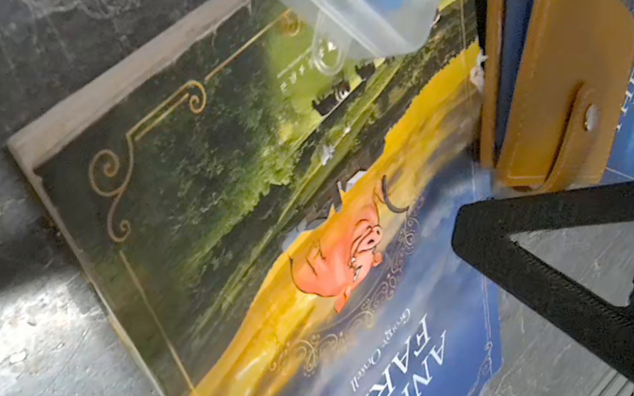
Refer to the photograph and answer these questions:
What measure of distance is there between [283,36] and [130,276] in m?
0.062

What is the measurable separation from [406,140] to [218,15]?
0.082 m

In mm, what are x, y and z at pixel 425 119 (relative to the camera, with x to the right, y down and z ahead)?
(31, -23, 180)

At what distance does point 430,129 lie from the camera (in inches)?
7.20

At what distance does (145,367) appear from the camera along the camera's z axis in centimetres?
10.5

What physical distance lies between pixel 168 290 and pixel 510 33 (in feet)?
0.475

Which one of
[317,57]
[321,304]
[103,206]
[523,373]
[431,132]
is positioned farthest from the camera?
[523,373]

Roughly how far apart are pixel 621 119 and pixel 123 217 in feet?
1.000

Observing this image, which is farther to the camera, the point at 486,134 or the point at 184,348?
the point at 486,134

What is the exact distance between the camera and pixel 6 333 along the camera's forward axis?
0.099m

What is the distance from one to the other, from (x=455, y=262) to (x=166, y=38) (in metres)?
0.146

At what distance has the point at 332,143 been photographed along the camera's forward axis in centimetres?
14.5

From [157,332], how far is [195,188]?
30 millimetres

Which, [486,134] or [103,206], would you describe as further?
[486,134]

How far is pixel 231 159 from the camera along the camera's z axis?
0.382ft

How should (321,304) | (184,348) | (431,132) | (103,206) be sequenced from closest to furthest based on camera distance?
1. (103,206)
2. (184,348)
3. (321,304)
4. (431,132)

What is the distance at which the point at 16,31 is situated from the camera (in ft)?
0.287

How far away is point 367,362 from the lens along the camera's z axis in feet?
0.605

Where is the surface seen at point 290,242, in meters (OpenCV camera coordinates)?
(-0.008, 0.011, 0.140)

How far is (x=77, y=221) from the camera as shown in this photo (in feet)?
0.279

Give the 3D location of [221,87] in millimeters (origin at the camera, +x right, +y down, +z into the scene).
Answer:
(-21, -22, 110)

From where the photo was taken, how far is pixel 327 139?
14.3 cm

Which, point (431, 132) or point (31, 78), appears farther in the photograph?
point (431, 132)
